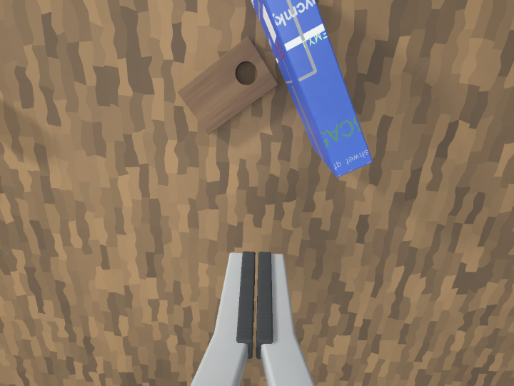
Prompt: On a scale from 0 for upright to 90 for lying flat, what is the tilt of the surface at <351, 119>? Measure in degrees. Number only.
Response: 90

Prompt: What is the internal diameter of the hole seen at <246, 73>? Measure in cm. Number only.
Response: 2

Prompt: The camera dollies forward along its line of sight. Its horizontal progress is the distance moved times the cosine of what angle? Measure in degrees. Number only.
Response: 69

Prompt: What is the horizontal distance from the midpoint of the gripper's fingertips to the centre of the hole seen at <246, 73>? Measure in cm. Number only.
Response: 7

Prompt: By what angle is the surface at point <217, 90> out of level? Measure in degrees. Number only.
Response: 0

